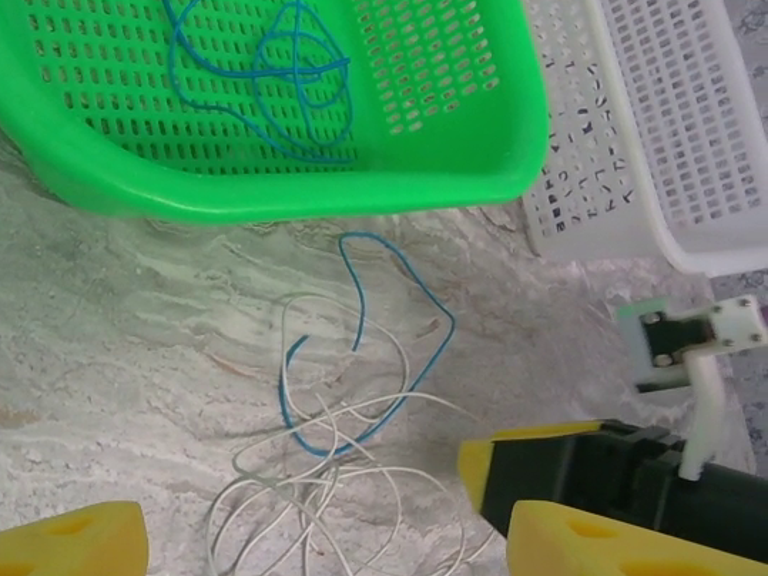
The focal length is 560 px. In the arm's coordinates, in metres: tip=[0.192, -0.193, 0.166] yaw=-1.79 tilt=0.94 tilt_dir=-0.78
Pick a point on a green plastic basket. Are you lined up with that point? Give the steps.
Green plastic basket: at (63, 56)
Going straight down, the gripper lands at: (90, 510)
Error right in the picture: about -0.037 m
Error up in the picture: about 0.185 m
Picture right, in the arm's axes = (cos(yaw), sin(yaw)) = (cos(-1.79), sin(-1.79)) = (-0.217, -0.976)
Picture up, in the arm's axes = (-sin(yaw), cos(yaw)) = (0.976, -0.217)
Move = error right * picture right + error up * picture up = -0.037 * (-0.217, -0.976) + 0.185 * (0.976, -0.217) = (0.189, -0.004) m
Goal = tip + move = (0.192, -0.193) + (0.189, -0.004) = (0.381, -0.197) m
Length of the move = sqrt(0.189^2 + (-0.004)^2) = 0.189 m
Lined up (within 0.02 m)? 0.189 >= 0.02, so no
